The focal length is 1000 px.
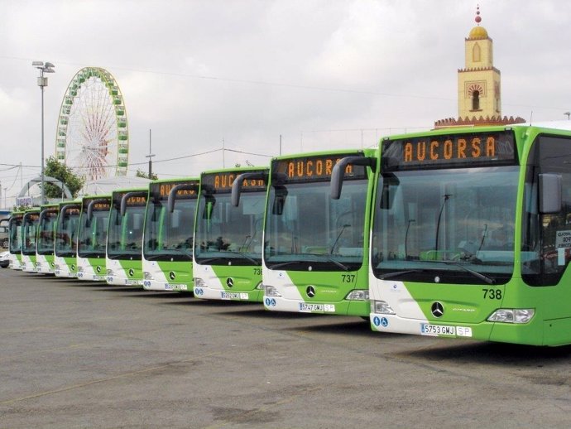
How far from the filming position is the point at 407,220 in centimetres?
1211

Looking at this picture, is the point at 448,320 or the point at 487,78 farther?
the point at 487,78

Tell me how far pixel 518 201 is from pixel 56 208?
2690 centimetres

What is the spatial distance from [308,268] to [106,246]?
1309 centimetres

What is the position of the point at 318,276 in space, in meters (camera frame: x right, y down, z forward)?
(0.49, 0.92, 14.95)

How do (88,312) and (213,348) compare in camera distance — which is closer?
(213,348)

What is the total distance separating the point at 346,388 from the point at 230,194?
32.7 feet

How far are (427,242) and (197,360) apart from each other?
121 inches

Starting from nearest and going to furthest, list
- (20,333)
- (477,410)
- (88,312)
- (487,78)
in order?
(477,410)
(20,333)
(88,312)
(487,78)

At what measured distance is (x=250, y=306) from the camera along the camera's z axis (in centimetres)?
2139

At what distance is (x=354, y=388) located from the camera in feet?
31.7

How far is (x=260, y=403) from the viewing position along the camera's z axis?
8.92 metres

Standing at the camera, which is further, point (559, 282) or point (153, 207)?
point (153, 207)

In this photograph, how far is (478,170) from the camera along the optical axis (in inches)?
452

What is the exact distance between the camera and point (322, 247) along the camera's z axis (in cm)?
1506

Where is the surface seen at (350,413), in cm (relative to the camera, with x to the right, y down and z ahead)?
(54, 167, 837)

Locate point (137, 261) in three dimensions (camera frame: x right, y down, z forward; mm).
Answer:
(-3737, 1183, 25297)

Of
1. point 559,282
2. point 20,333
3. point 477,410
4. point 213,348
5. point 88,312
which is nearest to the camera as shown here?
point 477,410

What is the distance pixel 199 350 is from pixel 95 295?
45.6 feet

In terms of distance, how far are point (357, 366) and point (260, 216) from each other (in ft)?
24.4

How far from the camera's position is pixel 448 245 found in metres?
11.6

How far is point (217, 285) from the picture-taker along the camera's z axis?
18953mm

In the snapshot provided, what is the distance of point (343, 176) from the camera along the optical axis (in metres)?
12.3
